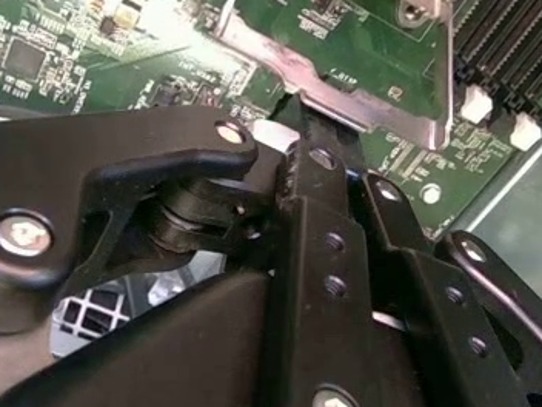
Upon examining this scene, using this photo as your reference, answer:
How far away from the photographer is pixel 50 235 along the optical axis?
0.072 meters

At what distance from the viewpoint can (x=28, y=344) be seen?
0.070 m

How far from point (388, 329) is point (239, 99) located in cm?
12.5

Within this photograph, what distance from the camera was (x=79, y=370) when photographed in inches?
2.47

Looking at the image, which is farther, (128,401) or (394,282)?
(394,282)

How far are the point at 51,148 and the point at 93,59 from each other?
0.389 ft

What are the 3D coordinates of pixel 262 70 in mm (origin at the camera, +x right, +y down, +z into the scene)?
(-3, -43, 197)

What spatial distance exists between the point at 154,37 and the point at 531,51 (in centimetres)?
12.0

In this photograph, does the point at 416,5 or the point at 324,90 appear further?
the point at 416,5

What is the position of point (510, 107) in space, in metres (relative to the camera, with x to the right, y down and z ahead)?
(0.076, -0.030, 0.191)

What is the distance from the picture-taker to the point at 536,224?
7.80 inches

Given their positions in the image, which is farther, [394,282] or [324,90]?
[324,90]

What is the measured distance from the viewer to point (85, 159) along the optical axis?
86 mm

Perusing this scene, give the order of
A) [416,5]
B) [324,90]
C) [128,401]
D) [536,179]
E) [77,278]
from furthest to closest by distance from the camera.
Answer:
[536,179]
[416,5]
[324,90]
[77,278]
[128,401]

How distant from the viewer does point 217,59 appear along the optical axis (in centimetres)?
19.4

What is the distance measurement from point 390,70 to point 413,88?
11 millimetres

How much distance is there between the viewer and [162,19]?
186mm

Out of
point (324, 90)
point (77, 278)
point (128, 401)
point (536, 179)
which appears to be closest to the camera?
point (128, 401)

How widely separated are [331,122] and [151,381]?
9.6 centimetres

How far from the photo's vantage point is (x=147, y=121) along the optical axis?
4.05 inches

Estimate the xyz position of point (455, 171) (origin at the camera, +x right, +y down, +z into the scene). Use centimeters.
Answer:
(6.6, -1.2, 22.0)

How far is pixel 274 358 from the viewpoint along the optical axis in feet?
0.231

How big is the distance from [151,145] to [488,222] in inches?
6.19
